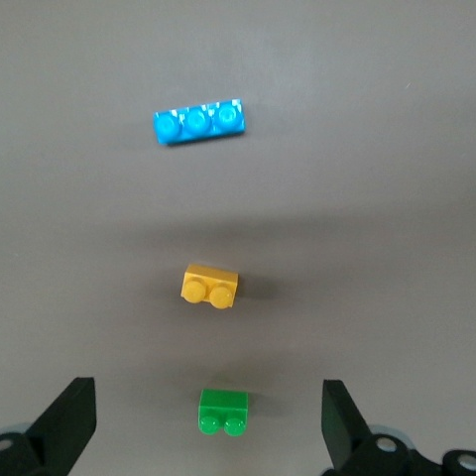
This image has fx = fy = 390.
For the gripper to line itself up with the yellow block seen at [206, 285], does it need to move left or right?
left
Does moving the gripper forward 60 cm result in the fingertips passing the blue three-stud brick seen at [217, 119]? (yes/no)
yes
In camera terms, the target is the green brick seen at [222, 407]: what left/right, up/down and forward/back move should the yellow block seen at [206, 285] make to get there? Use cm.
1.7 cm to the right, 16.2 cm down, 4.4 cm forward
